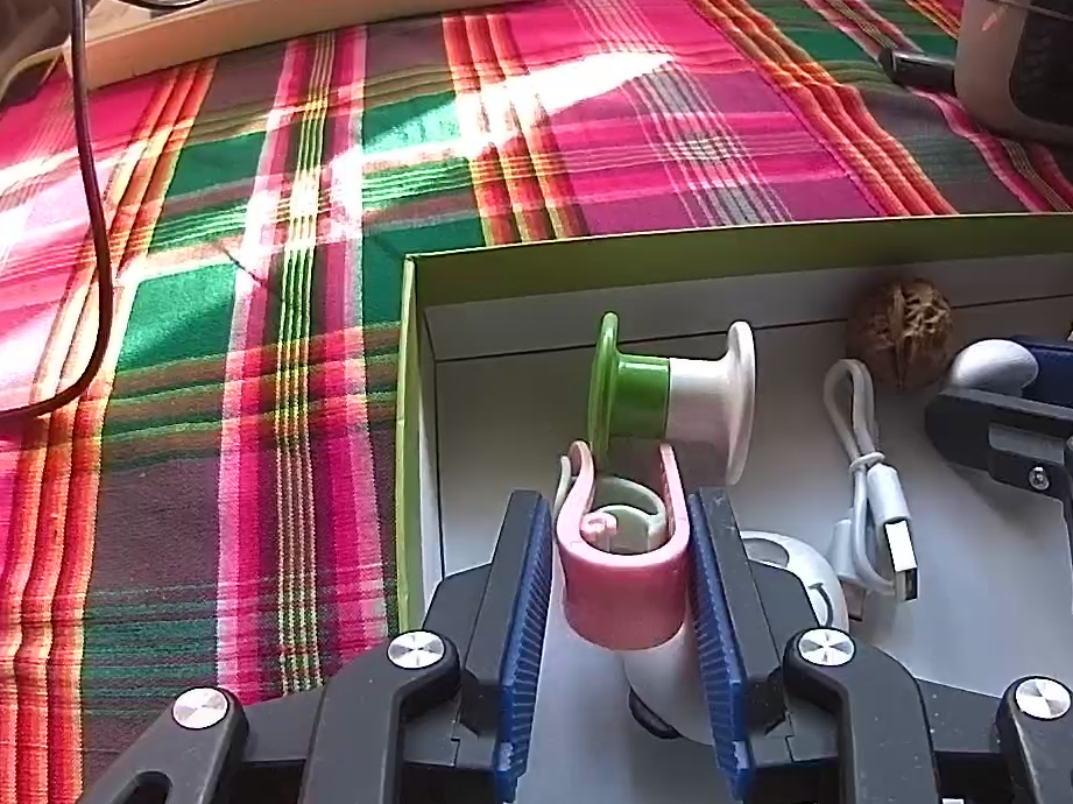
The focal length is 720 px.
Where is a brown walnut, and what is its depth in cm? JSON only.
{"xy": [901, 337], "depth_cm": 15.8}
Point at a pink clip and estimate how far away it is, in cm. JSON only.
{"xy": [623, 576], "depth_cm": 10.2}
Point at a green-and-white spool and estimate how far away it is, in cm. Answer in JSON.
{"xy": [685, 401], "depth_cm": 13.7}
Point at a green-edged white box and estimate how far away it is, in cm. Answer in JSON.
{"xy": [732, 238], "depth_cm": 16.0}
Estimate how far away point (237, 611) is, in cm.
12.9
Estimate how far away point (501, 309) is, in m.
0.162
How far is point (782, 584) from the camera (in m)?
0.091
